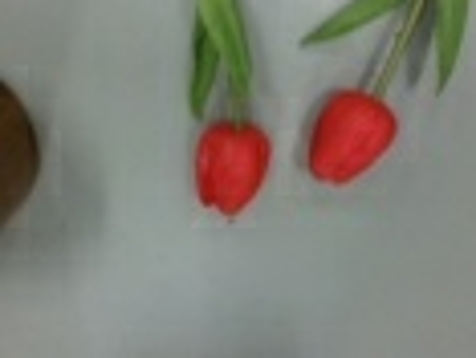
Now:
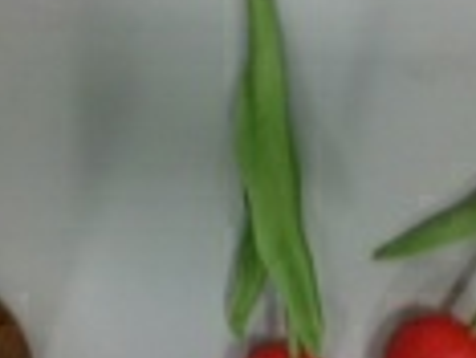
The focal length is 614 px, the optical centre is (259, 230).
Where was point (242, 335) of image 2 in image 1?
[201, 120]
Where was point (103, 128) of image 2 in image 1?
out of view
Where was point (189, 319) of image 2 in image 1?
[157, 105]
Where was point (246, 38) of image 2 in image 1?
out of view
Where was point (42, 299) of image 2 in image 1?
[41, 88]
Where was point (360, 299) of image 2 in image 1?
[292, 84]
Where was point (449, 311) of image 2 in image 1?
[363, 93]
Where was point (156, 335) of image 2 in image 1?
[133, 121]
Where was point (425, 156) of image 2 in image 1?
out of view
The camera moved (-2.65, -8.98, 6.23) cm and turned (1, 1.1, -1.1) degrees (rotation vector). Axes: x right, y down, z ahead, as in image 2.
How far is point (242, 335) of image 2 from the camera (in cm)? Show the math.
In image 1: (201, 120)
Lens distortion: small
Without the rotation = (201, 120) rotated by (-1, -1.1, 1.1) degrees = (191, 130)
Disparity in y = 130 − 335 = -205 px
Pixels from centre = 130 − 230 = -100 px
Depth = (focal length × move down − pixels from centre × move ahead) / disparity = (614 × (-8.98) − (-100) × 6.23) / (-205) = (-5513.72 − (-623)) / (-205) = -4890.72 / (-205) = 23.9 cm
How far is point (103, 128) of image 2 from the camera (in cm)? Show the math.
In image 1: out of view, so can't triangulate
Estimated depth ≈ 20.6 cm
